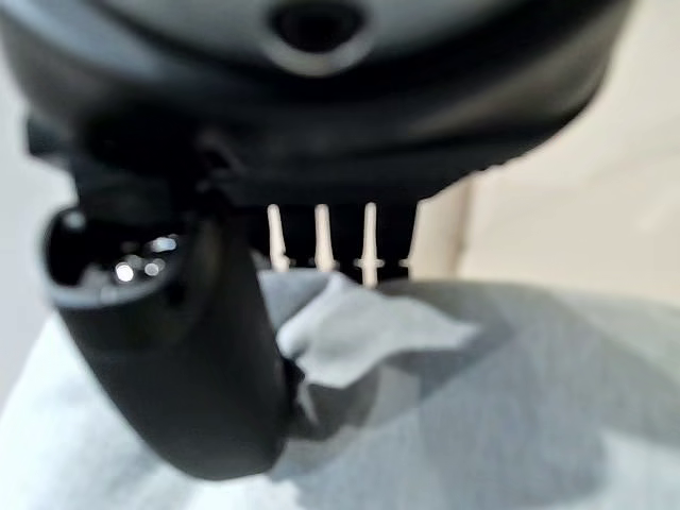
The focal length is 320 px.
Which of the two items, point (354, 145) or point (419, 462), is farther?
point (419, 462)

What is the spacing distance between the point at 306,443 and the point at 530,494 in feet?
0.19

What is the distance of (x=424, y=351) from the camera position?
9.9 cm

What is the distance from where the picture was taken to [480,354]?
3.82 inches

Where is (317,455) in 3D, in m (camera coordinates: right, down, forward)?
(-0.006, 0.051, 0.086)

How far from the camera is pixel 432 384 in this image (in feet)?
0.31

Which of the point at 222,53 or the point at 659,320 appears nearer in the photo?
the point at 222,53

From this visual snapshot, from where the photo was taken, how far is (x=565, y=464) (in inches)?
3.12

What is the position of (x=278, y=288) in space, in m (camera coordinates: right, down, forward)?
(-0.022, 0.008, 0.118)

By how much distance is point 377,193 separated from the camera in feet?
0.24

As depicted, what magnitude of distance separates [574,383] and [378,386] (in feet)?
0.18

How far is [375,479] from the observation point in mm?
83

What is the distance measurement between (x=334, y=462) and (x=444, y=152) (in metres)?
0.08

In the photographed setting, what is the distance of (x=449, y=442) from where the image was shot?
0.09 meters

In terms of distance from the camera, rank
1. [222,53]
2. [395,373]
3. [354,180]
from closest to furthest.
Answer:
[222,53] → [354,180] → [395,373]

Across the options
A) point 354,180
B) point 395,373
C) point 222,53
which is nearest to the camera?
point 222,53

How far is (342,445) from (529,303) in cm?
7.6

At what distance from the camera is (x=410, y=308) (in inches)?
4.29

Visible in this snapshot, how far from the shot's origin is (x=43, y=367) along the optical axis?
0.13m

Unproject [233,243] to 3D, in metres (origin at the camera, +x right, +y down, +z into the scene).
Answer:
(-0.020, -0.004, 0.061)

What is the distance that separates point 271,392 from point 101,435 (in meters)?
0.08

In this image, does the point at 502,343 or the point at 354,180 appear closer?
the point at 354,180

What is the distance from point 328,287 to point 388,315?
0.03 meters
